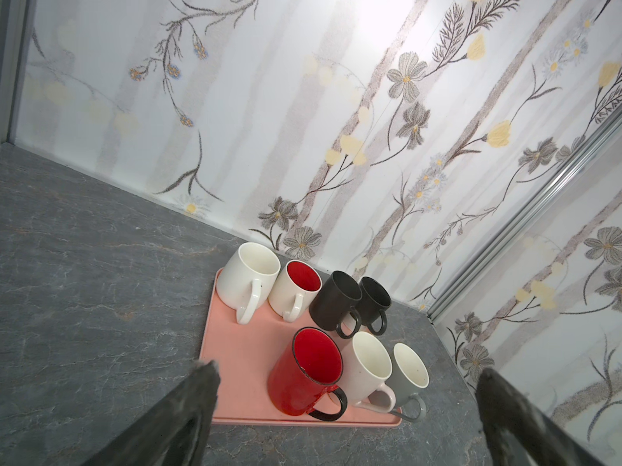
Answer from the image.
[request] The red mug to the right of the gripper?
(a) No
(b) Yes
[reply] a
[request] Does the straight-line distance between the gripper's fingertips and the black handle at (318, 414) exceed 0.2 m?
(a) Yes
(b) No
[reply] a
